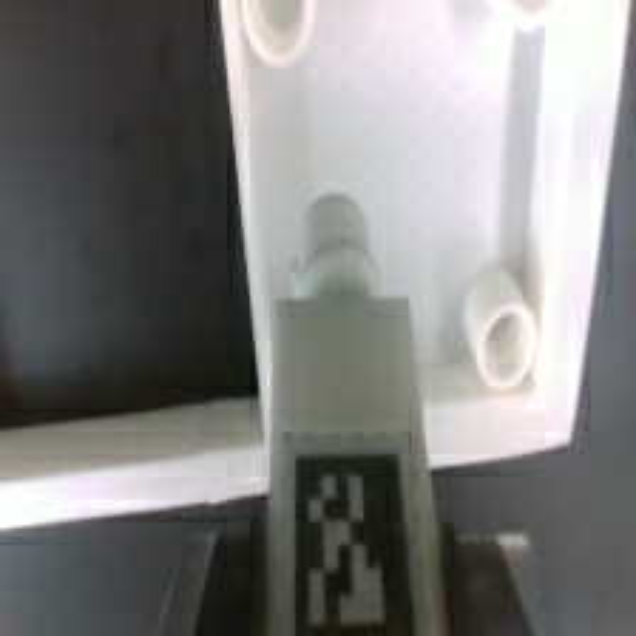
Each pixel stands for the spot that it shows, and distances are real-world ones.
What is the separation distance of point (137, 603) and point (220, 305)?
6.11 inches

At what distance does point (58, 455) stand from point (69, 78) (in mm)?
126

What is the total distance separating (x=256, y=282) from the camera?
25.0 centimetres

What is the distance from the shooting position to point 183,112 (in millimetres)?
236

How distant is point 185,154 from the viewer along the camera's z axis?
0.242 m

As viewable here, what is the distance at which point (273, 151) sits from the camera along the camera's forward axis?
0.243 meters

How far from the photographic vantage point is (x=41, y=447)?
0.273 meters

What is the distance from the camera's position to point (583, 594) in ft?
1.133

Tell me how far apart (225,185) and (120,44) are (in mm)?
64

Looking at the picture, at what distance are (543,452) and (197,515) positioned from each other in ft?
0.781

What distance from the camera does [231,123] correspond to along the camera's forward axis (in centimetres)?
23.8

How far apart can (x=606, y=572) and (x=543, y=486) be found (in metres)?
0.077

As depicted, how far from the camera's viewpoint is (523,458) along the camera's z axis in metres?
0.308

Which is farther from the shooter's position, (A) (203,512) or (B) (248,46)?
(A) (203,512)

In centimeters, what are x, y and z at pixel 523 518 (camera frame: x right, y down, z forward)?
(14.4, 8.3, 32.3)

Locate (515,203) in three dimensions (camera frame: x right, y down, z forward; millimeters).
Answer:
(109, -35, 254)

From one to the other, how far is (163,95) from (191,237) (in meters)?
0.045

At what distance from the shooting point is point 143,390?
0.909 feet

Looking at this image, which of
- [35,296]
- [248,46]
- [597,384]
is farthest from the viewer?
[597,384]

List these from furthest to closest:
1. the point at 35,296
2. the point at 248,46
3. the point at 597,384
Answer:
the point at 597,384
the point at 35,296
the point at 248,46

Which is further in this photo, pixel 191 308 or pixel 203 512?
pixel 203 512

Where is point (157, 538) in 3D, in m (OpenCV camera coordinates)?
(-0.114, 0.088, 0.312)

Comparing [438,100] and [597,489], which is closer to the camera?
[438,100]
